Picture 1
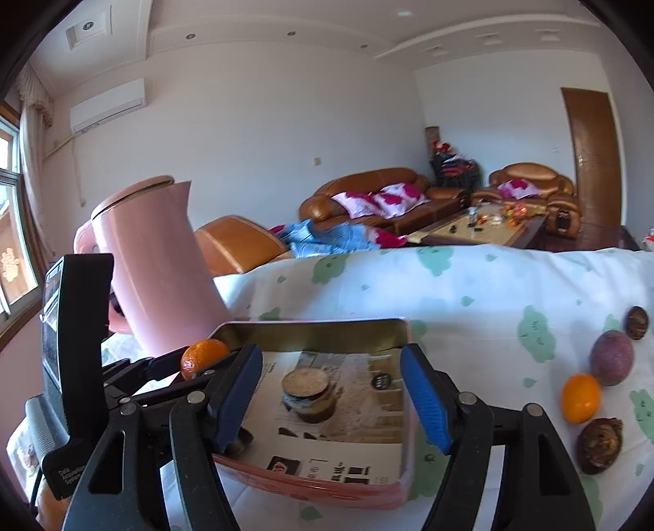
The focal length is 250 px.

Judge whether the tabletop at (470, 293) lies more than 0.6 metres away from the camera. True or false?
False.
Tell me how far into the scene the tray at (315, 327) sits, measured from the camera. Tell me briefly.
Depth: 0.24 metres.
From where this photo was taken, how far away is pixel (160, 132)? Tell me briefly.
Close to 1.64 metres.
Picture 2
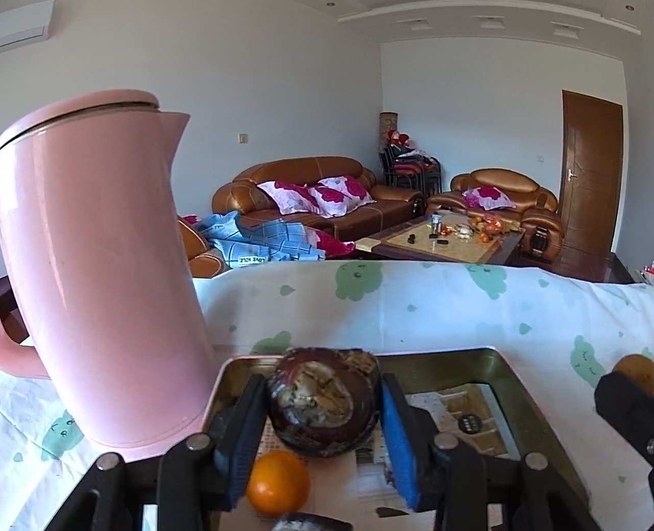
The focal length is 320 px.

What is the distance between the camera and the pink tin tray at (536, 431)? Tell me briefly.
Estimated at 0.14 metres.
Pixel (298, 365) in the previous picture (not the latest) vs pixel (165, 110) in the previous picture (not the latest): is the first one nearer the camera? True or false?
True.
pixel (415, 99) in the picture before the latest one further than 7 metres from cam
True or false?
False.
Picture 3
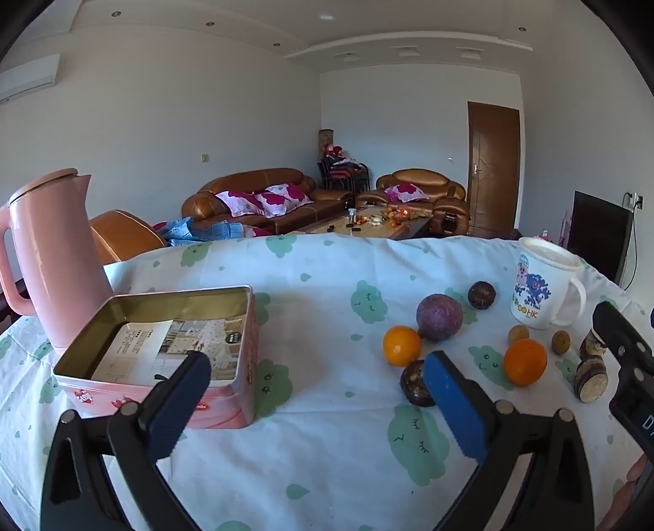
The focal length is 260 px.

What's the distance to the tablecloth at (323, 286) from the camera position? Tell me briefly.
Somewhere near 0.33 metres.
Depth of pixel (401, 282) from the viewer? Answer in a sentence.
It's about 0.33 metres away.
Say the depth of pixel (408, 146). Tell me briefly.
Roughly 3.77 metres from the viewpoint.
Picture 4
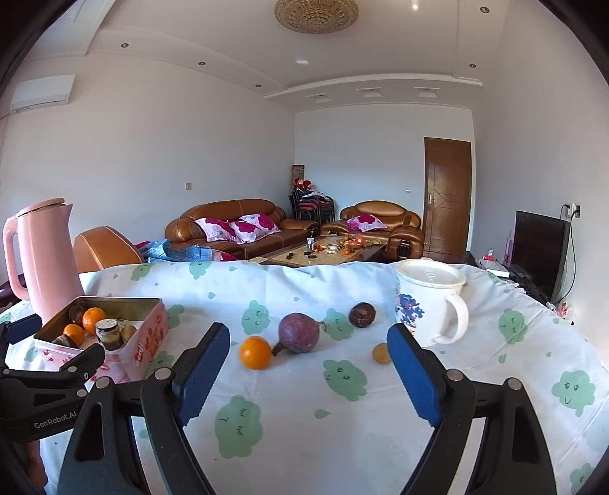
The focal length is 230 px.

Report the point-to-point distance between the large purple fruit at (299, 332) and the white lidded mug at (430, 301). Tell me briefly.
0.16 metres or so.
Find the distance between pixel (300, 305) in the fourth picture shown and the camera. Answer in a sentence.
It's roughly 0.36 metres from the lens.
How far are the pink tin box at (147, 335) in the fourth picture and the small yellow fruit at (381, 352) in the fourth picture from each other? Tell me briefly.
Estimated: 0.28 metres.
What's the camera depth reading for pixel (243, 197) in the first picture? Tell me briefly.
2.30 metres from the camera.
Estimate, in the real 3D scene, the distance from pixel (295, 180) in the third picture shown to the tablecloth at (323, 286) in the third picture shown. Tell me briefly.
Just about 3.35 metres.
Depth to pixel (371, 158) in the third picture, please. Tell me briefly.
About 4.14 metres.
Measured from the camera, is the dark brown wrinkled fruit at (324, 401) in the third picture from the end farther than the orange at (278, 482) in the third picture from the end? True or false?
False.
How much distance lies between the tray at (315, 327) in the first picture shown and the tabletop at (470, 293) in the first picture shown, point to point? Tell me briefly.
About 0.17 metres apart.
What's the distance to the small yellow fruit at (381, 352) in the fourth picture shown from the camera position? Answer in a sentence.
It's roughly 0.25 metres from the lens.
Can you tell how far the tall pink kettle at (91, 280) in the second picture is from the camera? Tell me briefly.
Maybe 0.13 metres.
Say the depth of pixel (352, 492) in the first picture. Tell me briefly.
About 0.09 metres.
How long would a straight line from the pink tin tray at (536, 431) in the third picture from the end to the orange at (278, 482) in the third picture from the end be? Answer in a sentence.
It comes to 0.16 metres.
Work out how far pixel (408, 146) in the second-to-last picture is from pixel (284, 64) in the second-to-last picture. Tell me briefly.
Approximately 2.44 metres.
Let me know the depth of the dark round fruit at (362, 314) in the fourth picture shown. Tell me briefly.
About 0.32 metres.
